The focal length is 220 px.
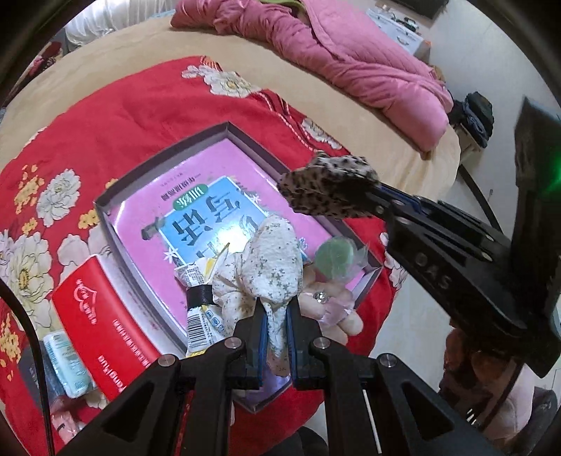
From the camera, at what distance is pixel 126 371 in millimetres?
107

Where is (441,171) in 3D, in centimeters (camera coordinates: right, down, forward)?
(46.3, -21.0, 45.8)

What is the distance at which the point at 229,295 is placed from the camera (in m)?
0.13

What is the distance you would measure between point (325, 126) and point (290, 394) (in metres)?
0.45

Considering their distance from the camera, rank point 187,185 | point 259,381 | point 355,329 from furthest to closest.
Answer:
1. point 187,185
2. point 355,329
3. point 259,381

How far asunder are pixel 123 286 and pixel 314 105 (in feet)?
1.57

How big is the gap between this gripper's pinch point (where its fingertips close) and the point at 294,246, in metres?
0.04

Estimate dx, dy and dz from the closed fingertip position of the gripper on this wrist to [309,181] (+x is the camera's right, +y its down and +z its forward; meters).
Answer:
(0.021, -0.078, 0.012)

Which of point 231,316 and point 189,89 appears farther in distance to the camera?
point 189,89

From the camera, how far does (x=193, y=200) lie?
0.827 feet

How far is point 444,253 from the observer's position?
0.07 m

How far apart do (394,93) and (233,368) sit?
23.94 inches

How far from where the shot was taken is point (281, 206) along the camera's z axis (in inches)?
10.97

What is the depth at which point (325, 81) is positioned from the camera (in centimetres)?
47.0

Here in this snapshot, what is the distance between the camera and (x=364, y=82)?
402 millimetres

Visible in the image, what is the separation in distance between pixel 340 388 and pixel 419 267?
5.8 cm

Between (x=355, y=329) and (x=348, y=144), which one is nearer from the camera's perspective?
(x=355, y=329)

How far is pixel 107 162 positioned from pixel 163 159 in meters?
0.12

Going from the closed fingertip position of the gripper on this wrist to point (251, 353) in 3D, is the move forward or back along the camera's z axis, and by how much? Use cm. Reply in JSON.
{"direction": "back", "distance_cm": 5.4}

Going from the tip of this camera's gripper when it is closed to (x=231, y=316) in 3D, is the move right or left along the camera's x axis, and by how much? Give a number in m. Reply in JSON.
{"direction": "left", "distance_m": 0.029}

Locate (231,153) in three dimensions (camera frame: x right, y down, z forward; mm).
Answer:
(-69, -135, 291)

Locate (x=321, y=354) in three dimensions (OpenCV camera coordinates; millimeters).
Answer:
(16, 41, 74)

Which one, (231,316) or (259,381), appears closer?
(259,381)

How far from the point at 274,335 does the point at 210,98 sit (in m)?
0.39

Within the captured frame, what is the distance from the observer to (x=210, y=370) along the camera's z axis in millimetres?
63

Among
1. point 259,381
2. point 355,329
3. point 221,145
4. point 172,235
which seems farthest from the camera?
point 221,145

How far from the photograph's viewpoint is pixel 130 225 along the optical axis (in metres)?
0.22
